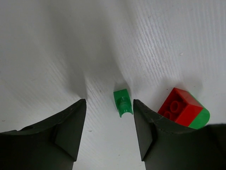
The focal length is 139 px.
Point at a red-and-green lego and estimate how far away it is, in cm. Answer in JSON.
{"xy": [183, 108], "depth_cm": 13.9}
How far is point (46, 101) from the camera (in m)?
0.151
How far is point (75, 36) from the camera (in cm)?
11.9
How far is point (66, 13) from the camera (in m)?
0.110
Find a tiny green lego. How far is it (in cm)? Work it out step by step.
Position in the image: (122, 102)
Edges: (119, 90), (125, 112)
Size in pixels = sqrt((125 - 119)^2 + (112 - 90)^2) = 23 px
Actual size ≈ 2.5 cm
Distance from the camera = focal length * actual size / size in pixels = 139 * 2.5 / 23 = 15.1 cm
